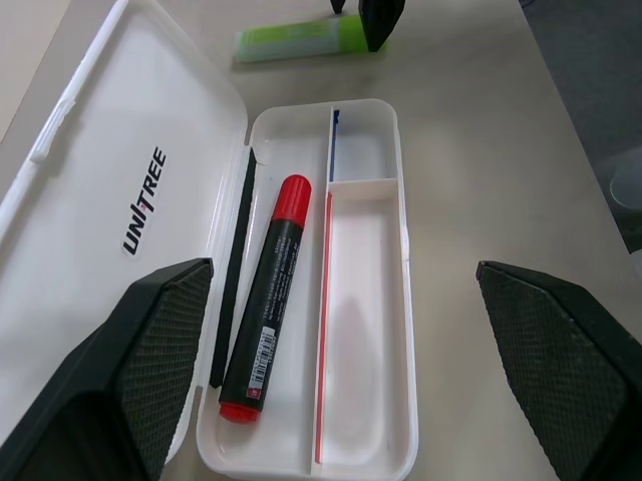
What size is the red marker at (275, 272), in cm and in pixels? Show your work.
True size: about 12.3 cm
Edge pixels: (235, 422), (301, 175)
Apparent size = sqrt((301 - 235)^2 + (422 - 175)^2) = 256 px
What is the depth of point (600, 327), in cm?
6.3
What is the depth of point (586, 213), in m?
0.190
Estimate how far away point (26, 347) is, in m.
0.112
